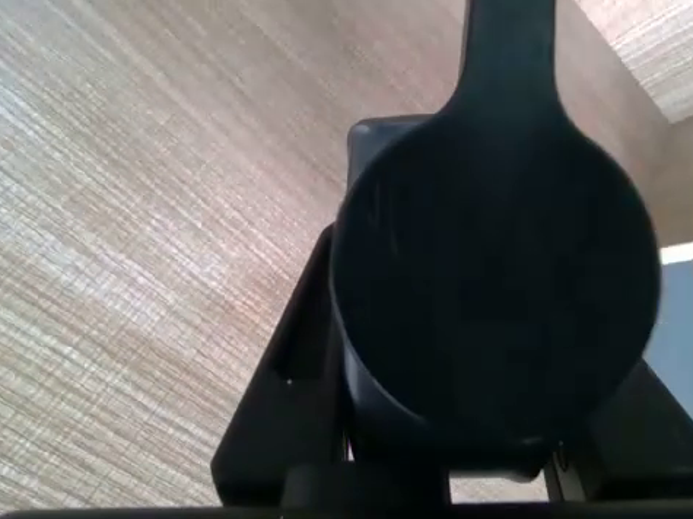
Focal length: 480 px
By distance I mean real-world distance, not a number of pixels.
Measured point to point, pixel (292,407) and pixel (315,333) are 1.7 centimeters apart.
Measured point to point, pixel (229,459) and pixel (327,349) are 2.6 centimeters apart.
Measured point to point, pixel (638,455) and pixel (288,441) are 5.2 centimeters apart.
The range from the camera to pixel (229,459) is 7.0 centimeters.
